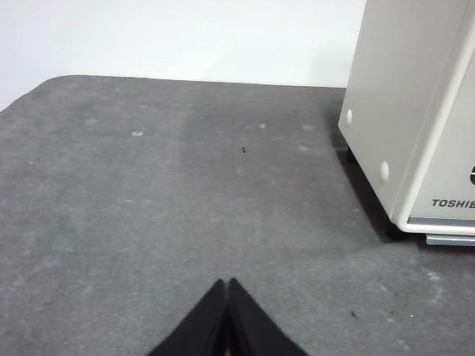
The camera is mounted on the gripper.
Compute the displacement from the fingertips to the cream boxy toaster oven in the end-effector frame. [inches] Round it. Answer: 5 inches right / 1 inch up / 7 inches forward
